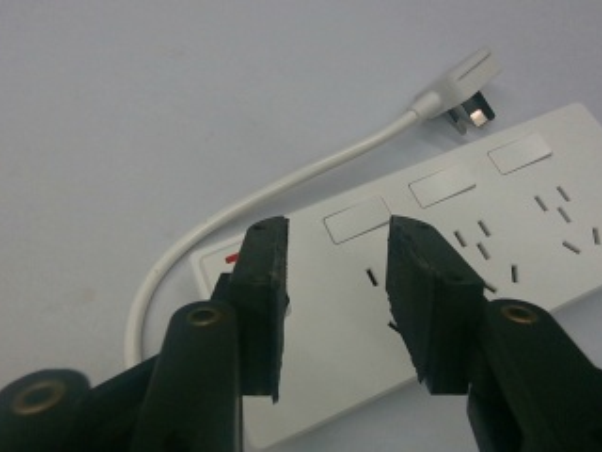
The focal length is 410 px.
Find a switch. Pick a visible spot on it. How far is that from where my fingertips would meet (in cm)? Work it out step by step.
Where the fingertips would meet: pixel (334, 257), depth: about 11.2 cm
Switch: pixel (362, 217), depth: about 18.4 cm
Forward = object depth - fingertip depth = 18.4 - 11.2 = 7.2 cm
Right of the fingertips: about 1.8 cm
Down from the fingertips: about -1.2 cm
Distance = sqrt(forward^2 + right^2 + down^2) = sqrt(7.2^2 + 1.8^2 + (-1.2)^2) = 7.5 cm
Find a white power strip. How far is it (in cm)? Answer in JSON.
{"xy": [538, 200], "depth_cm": 18.7}
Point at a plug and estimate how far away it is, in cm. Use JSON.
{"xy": [450, 98], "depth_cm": 20.9}
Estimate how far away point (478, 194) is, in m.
0.189
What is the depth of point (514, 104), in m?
0.239
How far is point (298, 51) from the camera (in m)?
0.258
